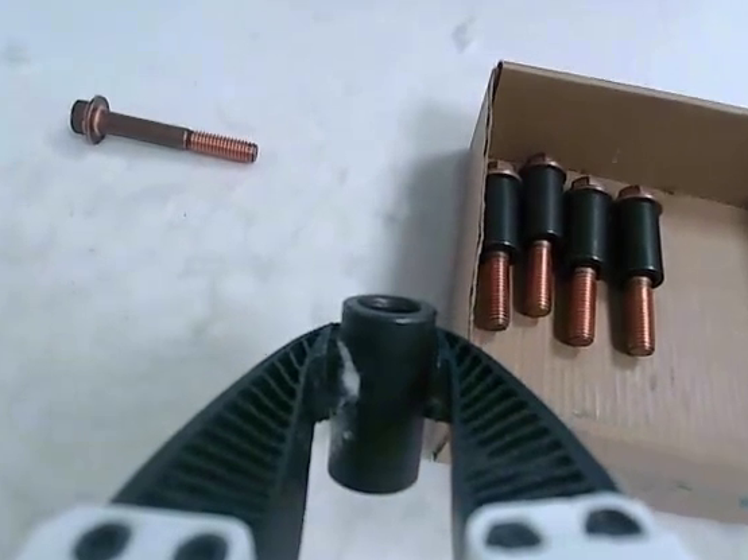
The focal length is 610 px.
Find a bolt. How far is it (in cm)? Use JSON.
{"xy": [163, 135], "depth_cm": 25.5}
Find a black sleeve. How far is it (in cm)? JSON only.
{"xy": [383, 388], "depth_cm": 12.3}
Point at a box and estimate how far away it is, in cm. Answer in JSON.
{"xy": [721, 154], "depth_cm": 25.9}
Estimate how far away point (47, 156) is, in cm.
25.1
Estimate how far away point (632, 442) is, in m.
0.17
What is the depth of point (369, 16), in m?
0.33
